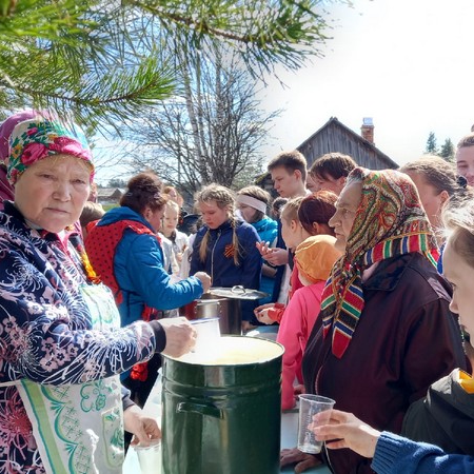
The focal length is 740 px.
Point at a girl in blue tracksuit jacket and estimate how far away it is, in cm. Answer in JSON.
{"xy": [225, 244], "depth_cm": 408.7}
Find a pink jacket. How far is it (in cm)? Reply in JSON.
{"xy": [297, 335], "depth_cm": 263.4}
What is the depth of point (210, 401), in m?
1.88
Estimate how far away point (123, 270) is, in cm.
305.8
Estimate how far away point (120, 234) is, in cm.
304.1
